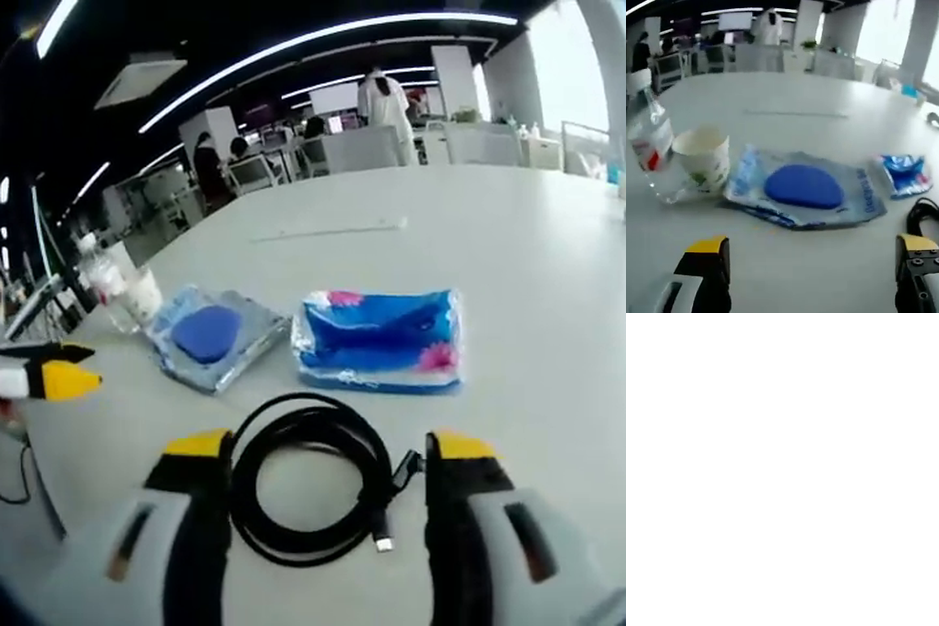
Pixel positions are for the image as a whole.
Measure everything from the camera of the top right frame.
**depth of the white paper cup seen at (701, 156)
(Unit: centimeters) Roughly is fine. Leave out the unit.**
18

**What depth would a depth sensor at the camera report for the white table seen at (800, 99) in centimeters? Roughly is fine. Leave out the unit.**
56

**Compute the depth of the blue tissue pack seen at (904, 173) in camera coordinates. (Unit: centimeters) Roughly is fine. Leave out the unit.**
26

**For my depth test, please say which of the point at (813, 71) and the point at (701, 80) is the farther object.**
point at (813, 71)

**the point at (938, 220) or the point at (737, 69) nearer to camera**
point at (938, 220)

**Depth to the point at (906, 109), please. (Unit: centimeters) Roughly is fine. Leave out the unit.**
70

